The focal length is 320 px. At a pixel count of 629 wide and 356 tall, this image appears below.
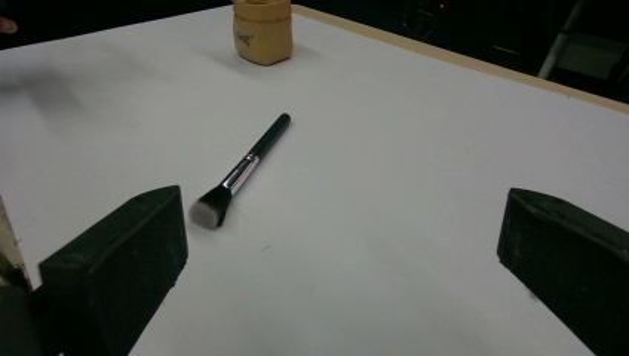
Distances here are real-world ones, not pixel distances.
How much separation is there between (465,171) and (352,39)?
329 millimetres

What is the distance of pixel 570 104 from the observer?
36.4 centimetres

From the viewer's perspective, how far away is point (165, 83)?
395 mm

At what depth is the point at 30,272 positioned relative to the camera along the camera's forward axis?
201 mm

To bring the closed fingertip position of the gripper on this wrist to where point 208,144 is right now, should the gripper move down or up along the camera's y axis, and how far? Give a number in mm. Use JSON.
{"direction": "up", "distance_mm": 37}

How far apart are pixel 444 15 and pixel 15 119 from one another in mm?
1953

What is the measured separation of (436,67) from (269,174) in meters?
0.301

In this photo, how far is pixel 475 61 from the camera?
0.497m

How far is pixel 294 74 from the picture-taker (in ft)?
1.361

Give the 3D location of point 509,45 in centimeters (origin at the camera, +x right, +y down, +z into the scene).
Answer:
(101.9, -69.0, 166.7)

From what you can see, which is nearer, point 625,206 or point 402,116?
point 625,206

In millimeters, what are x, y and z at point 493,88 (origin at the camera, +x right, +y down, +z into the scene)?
(219, -109, 392)

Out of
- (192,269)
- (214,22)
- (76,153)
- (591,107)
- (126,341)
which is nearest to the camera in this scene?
(126,341)

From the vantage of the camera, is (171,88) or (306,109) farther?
(171,88)

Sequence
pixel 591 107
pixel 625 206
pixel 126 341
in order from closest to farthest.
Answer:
pixel 126 341, pixel 625 206, pixel 591 107

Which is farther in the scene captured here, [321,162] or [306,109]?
[306,109]

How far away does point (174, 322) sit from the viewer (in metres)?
0.178

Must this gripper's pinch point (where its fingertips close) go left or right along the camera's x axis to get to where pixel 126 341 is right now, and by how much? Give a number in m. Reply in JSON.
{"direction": "left", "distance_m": 0.045}

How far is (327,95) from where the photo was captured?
375 millimetres

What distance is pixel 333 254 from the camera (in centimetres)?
21.3

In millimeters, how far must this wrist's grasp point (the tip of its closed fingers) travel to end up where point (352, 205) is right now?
136

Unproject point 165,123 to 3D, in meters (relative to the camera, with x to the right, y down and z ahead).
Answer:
(-0.151, -0.055, 0.328)

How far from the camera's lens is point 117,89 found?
38.3 centimetres

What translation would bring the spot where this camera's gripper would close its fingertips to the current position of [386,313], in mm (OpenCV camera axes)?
(32, 71, 71)

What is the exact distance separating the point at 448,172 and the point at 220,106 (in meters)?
0.245

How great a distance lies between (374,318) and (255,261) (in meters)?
0.081

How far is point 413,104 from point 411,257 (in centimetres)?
20.6
